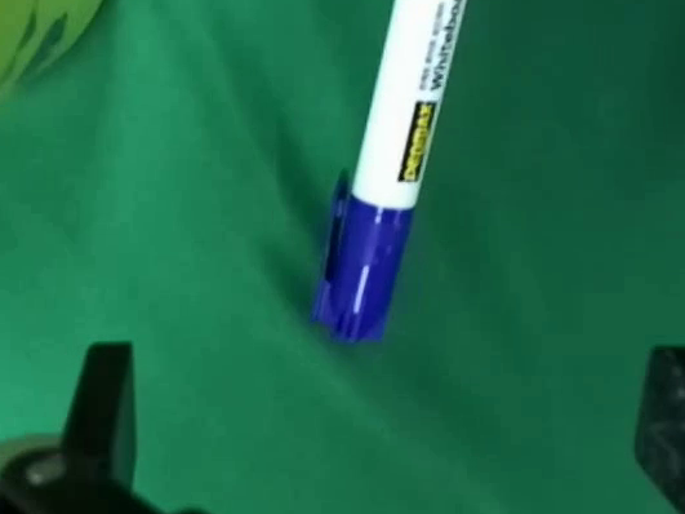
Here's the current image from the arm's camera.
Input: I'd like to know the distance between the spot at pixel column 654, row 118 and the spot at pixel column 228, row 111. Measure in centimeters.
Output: 10.1
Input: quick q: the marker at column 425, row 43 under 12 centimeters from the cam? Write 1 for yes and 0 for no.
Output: 0
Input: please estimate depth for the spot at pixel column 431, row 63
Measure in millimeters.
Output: 218
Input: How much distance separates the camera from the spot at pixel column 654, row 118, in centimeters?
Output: 23.5
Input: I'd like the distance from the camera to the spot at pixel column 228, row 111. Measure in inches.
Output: 9.2
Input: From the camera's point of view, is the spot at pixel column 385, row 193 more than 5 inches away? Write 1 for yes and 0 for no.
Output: 1
